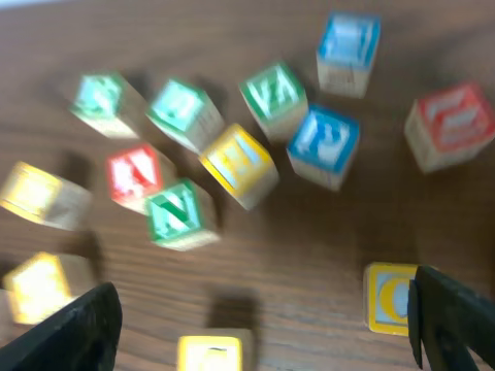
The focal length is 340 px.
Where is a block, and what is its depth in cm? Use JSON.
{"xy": [323, 147], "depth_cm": 17.8}
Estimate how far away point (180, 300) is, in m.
0.201
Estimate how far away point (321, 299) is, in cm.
18.4
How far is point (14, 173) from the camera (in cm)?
25.8
